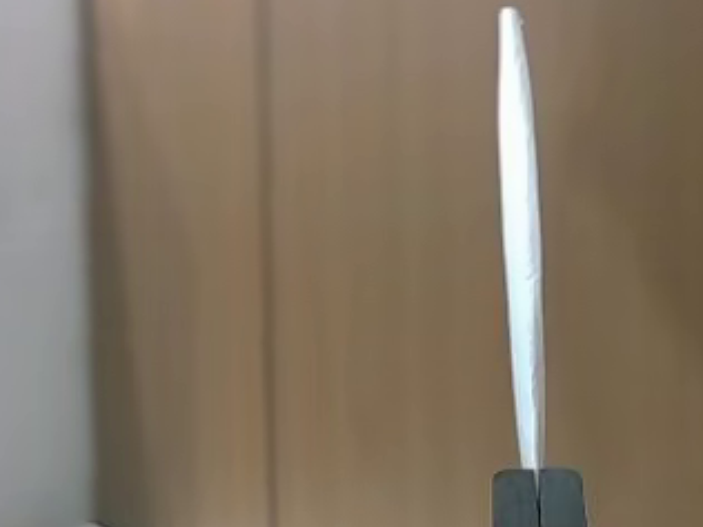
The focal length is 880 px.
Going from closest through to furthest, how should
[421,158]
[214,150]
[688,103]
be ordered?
[688,103]
[421,158]
[214,150]

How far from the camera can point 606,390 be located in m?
0.452

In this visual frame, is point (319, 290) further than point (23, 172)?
No

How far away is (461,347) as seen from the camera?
540 millimetres

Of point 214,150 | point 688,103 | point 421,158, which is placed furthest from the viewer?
point 214,150

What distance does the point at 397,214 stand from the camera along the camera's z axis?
0.585 meters

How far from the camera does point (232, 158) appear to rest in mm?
751

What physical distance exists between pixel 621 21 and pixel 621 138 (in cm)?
6.0

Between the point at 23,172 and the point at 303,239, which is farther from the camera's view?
the point at 23,172

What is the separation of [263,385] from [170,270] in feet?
0.588

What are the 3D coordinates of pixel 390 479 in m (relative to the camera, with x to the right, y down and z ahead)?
(0.027, 0.149, 0.605)

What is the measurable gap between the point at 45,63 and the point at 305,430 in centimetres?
49.5

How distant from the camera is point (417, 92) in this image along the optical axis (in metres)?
0.565

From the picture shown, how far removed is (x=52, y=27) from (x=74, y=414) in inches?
15.77

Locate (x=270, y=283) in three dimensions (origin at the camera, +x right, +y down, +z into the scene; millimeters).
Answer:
(-63, 16, 715)

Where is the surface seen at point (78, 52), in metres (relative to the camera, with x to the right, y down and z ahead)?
(-0.277, -0.218, 0.960)

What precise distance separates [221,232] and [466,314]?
0.300 m

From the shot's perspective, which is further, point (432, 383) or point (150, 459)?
point (150, 459)

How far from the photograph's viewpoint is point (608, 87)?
445 millimetres

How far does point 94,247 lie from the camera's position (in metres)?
0.976

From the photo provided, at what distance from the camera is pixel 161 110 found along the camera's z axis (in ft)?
2.776

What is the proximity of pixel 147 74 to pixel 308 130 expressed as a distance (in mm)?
265

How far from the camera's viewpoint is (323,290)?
0.656m
